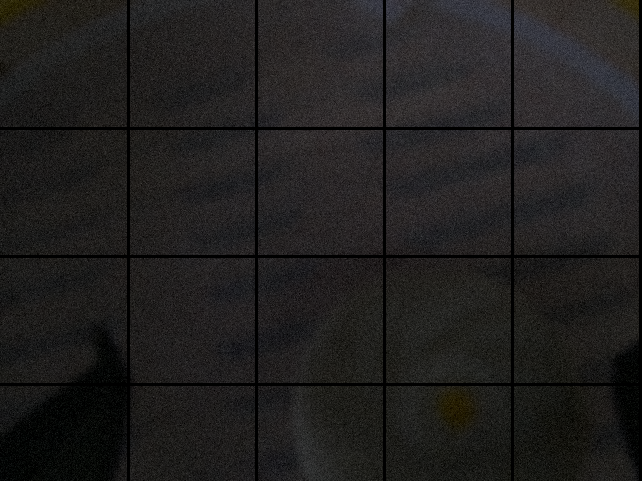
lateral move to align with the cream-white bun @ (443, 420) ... right 1.3 cm
